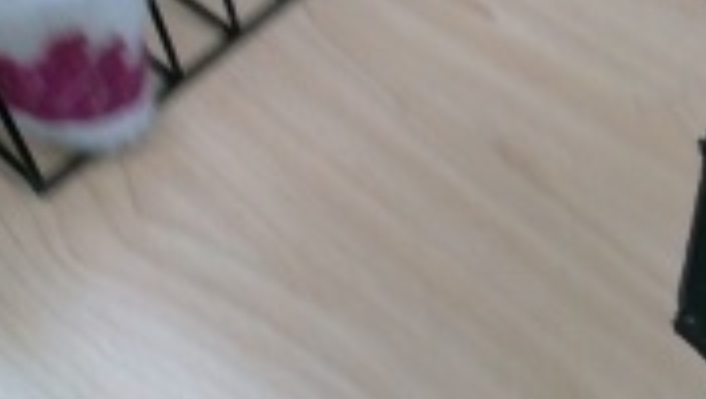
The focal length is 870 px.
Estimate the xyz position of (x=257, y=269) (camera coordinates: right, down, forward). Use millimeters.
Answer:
(-30, 21, 272)

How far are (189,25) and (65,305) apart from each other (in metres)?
0.12

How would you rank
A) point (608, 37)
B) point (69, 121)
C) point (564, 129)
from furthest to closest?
point (608, 37)
point (564, 129)
point (69, 121)

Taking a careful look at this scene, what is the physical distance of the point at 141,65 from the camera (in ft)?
0.89

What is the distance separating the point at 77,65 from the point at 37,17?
2.1cm

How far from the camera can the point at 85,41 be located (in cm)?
24.7

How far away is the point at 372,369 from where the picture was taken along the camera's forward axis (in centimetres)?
26.2

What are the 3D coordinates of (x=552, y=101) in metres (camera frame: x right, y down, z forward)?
(0.073, -0.037, 0.328)

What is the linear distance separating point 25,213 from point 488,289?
148mm

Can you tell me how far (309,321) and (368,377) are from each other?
0.94 inches

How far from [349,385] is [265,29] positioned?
0.14 metres

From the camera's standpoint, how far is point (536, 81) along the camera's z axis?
0.33m

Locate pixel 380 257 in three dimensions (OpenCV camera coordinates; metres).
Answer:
(0.008, 0.018, 0.281)

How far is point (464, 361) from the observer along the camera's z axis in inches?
10.56

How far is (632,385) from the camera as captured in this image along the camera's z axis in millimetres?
274

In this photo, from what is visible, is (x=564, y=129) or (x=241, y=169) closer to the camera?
(x=241, y=169)

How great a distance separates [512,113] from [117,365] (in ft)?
0.54

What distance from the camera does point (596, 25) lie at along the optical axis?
0.35 m

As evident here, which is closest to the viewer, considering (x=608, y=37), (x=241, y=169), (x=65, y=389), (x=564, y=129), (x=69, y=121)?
(x=65, y=389)

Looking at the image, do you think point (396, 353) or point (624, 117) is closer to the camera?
point (396, 353)

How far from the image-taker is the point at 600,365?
276 mm

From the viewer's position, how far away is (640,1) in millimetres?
363
